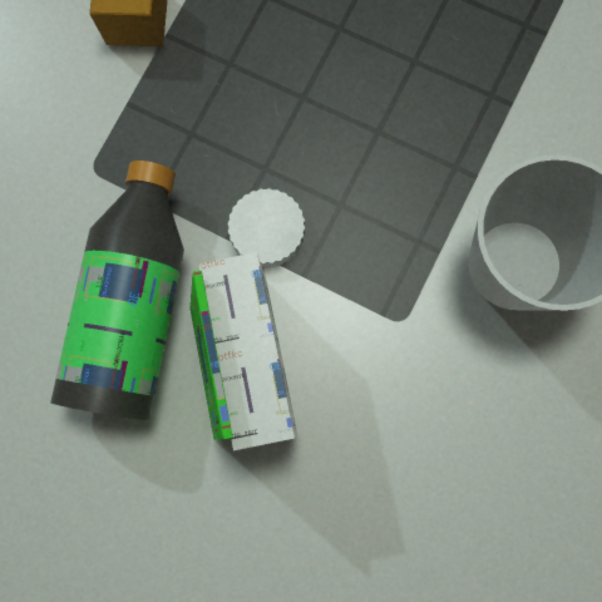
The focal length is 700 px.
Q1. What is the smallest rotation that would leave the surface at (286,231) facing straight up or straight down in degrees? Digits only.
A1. 0

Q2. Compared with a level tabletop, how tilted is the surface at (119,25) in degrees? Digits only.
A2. 90

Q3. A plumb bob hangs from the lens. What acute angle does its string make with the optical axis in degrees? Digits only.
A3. 10

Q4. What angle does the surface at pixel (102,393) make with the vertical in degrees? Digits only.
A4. 76

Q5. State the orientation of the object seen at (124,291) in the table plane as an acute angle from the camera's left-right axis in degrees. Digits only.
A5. 80

